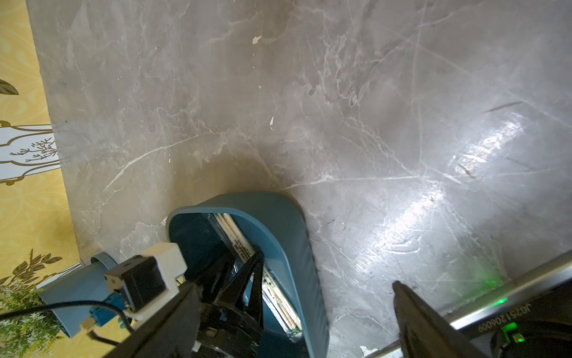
Tell me whether the jaws would still fall short of the dark teal plastic tray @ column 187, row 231 once pushed 20 cm along their axis.
Answer:
No.
how far left or right do the fingers have to go to be in line with the dark teal plastic tray
In cm, please.
Answer:
12.3 cm left.
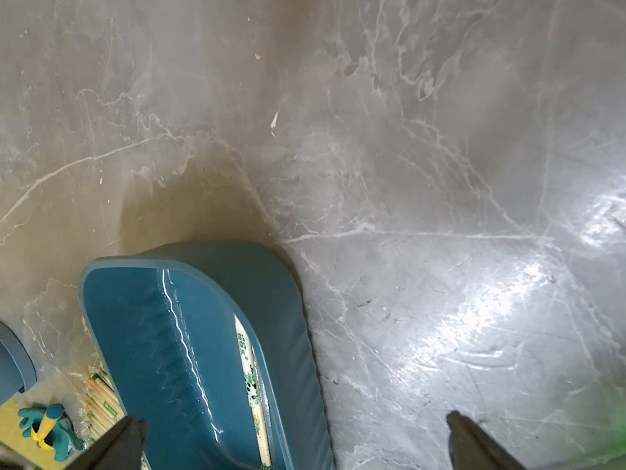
Tell me whether the jaws would still fall short of the dark teal plastic tray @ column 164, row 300 once pushed 8 cm along their axis.
Answer:
Yes.
how far left or right do the fingers have to go to be in line with the dark teal plastic tray
In cm, please.
Answer:
10.6 cm left.
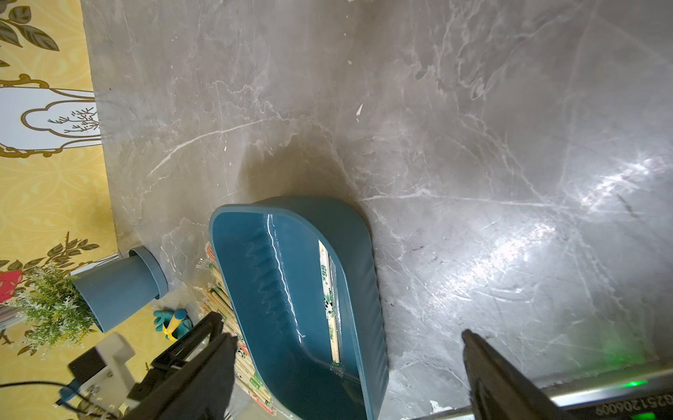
how far left or right do the fingers have to go to be in line with the dark teal plastic tray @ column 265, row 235
In cm, please.
Answer:
9.1 cm left.
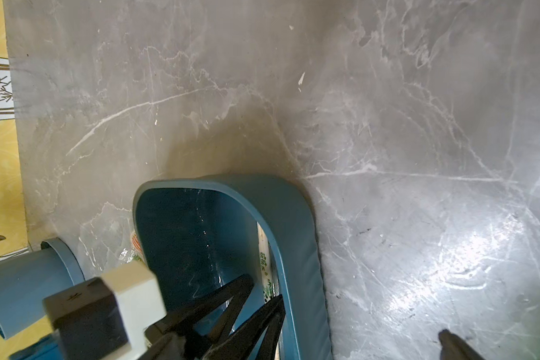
how far left or right do the fingers have to go to be in line with the dark teal plastic tray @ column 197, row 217
In cm, please.
Answer:
10.9 cm left.
